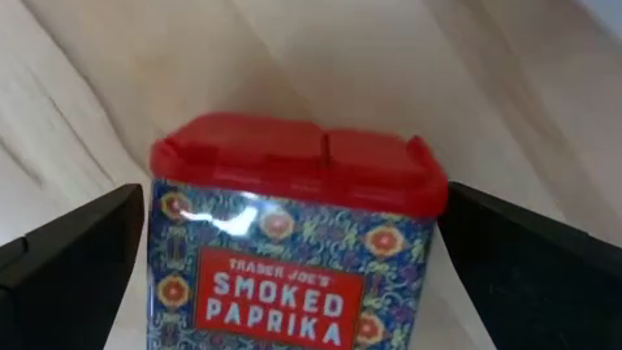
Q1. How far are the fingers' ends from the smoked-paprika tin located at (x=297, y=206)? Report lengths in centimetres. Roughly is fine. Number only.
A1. 2

